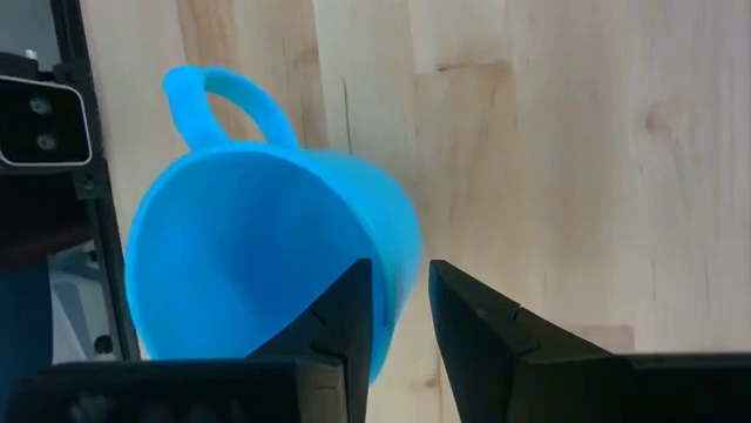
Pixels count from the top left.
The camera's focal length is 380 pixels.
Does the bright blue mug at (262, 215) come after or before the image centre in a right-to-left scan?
after
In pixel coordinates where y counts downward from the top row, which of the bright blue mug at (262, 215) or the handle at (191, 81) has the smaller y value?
the handle
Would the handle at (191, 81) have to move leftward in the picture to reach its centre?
no
